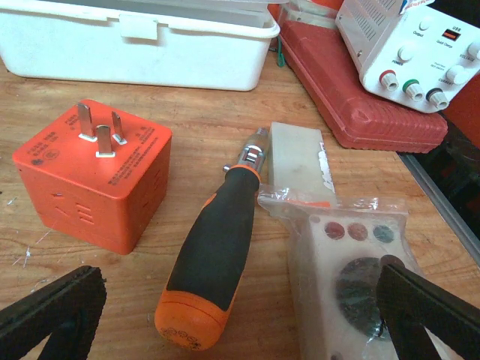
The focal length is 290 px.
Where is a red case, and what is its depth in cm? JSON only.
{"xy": [360, 90], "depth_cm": 29.0}
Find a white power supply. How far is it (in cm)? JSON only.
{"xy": [412, 44], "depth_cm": 24.6}
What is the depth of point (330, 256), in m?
0.159
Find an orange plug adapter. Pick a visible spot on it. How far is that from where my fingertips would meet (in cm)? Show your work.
Where the fingertips would meet: pixel (240, 279), depth ~ 9.6 cm
Orange plug adapter: pixel (94, 184), depth ~ 13.7 cm
Ahead = object depth - fingertip depth = 13.7 - 9.6 = 4.1 cm
Right of the fingertips ~ -6.9 cm
Down from the fingertips ~ -3.0 cm
Total distance = sqrt(ahead**2 + right**2 + down**2) = sqrt(4.1**2 + (-6.9)**2 + (-3.0)**2) = 8.6 cm
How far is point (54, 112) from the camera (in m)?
0.253
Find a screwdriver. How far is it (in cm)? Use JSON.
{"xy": [217, 256], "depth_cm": 14.6}
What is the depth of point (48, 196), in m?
0.149
